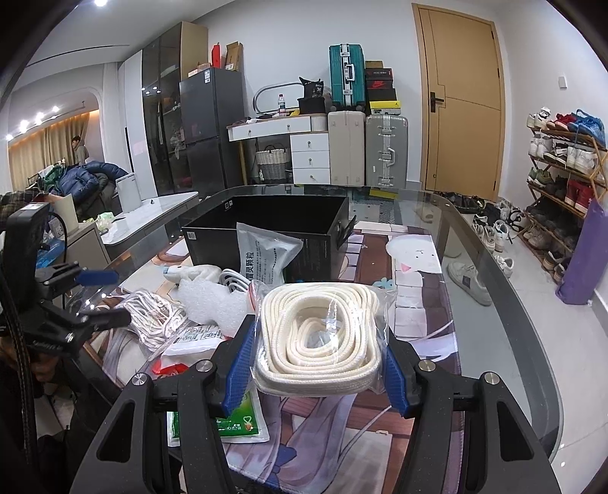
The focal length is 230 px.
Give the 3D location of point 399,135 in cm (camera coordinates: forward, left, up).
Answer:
(155.4, -65.9, 100.9)

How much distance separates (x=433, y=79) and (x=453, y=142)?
0.690 m

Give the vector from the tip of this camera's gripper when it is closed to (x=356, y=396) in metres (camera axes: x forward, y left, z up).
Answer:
(0.018, -0.029, -0.059)

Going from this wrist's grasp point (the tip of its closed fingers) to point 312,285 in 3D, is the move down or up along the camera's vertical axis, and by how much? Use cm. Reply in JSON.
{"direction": "up", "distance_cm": 2.5}

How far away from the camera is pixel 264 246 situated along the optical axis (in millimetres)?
214

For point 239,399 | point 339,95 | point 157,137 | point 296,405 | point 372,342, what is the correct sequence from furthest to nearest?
point 157,137 > point 339,95 > point 296,405 > point 372,342 > point 239,399

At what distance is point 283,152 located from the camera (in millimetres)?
1968

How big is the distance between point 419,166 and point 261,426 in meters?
2.497

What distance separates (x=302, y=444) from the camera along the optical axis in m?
0.117

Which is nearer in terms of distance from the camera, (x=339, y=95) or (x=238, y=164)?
(x=339, y=95)

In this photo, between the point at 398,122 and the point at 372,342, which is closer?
the point at 372,342

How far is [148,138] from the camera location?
2.121m

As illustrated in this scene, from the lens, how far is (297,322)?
0.115 meters

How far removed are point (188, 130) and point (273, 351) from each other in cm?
269.9

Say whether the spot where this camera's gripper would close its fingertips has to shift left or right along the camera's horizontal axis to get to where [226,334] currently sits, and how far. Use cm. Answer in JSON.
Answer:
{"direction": "left", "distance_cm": 6.7}

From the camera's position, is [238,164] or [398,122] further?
[238,164]

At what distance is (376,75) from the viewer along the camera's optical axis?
1.462m

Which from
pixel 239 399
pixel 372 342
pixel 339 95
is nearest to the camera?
pixel 239 399

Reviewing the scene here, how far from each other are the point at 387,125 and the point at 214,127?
1.617m

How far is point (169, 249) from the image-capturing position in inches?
14.23

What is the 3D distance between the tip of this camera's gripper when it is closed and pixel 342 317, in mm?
26

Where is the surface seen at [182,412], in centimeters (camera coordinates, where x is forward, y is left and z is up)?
(5.1, 4.0, -4.5)

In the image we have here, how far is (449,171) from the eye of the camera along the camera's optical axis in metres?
1.997

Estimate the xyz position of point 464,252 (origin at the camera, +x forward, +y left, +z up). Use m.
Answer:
(0.351, -0.262, 0.020)

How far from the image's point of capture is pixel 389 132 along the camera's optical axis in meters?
1.566

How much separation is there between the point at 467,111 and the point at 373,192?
2083 millimetres

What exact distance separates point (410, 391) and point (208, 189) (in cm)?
267.6
